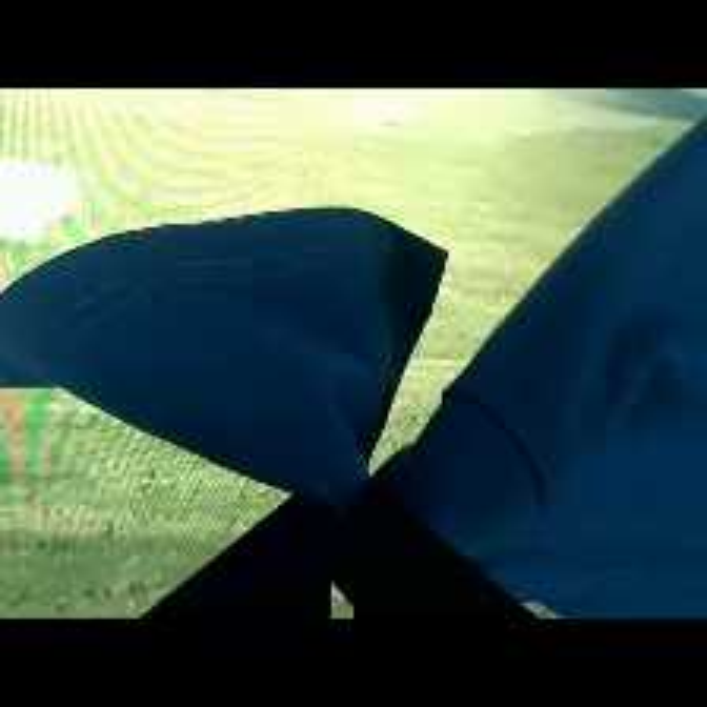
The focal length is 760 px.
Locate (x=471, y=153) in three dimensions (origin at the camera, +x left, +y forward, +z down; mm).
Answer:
(-42, 225, -63)

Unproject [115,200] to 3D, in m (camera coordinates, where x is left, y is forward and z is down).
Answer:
(0.059, 0.209, -0.046)

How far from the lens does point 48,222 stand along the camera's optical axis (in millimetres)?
207

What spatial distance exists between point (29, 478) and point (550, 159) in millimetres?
189

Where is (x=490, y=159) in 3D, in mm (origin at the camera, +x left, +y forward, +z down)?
(-48, 227, -62)

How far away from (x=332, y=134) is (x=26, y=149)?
83 millimetres

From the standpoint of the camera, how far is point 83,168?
20.4 centimetres

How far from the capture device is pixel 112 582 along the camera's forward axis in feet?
0.86

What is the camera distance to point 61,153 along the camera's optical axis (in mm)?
202

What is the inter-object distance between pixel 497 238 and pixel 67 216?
0.417 feet

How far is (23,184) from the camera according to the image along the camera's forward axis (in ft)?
0.66

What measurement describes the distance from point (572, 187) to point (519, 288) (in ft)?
0.11

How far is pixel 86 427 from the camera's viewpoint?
0.23m

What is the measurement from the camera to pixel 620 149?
232 millimetres

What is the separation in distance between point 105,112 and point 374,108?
0.07m

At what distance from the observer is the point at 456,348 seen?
0.25 metres

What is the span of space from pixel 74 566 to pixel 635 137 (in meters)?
0.23

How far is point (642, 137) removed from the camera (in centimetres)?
23.2
